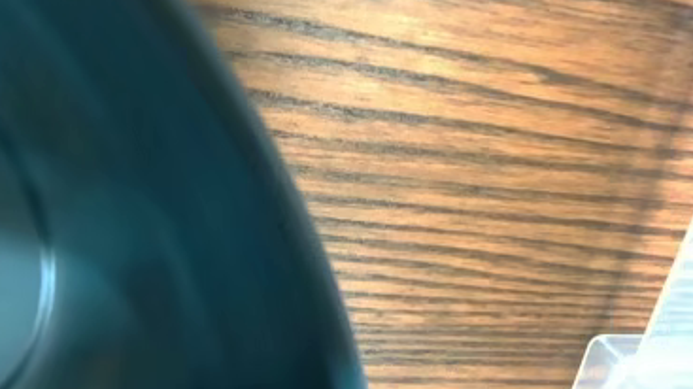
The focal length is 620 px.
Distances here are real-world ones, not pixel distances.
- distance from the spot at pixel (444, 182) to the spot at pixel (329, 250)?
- 0.024 m
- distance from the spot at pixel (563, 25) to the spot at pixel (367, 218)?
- 0.046 m
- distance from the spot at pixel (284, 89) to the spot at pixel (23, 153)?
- 0.043 m
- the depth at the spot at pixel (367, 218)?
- 0.114 m
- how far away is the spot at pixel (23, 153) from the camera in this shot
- 0.090 m
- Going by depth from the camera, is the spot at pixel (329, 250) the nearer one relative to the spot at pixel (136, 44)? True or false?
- False
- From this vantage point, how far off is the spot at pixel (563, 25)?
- 0.108 m
